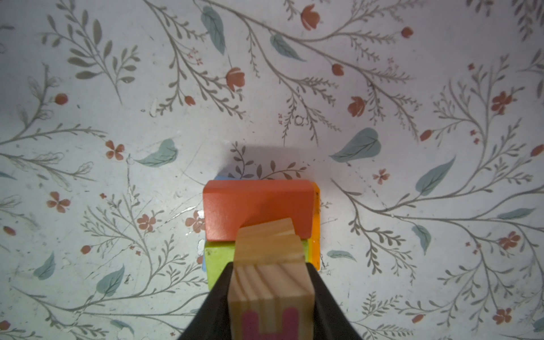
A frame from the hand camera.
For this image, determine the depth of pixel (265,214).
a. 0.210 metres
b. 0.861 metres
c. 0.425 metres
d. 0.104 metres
d.
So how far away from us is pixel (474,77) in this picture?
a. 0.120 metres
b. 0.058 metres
a.
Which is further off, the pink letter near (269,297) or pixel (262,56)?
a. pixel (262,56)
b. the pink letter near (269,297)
a.
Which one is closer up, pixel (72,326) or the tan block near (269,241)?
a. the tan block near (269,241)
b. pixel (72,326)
a.
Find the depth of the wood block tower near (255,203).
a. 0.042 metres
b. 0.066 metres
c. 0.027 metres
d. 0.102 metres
d.
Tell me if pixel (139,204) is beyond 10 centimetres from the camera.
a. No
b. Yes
b.
